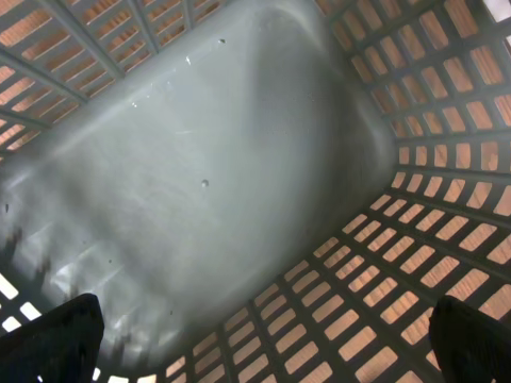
**Question:** Please estimate the fingertips' distance from the grey basket at (198, 181).
**Answer:** 253 mm

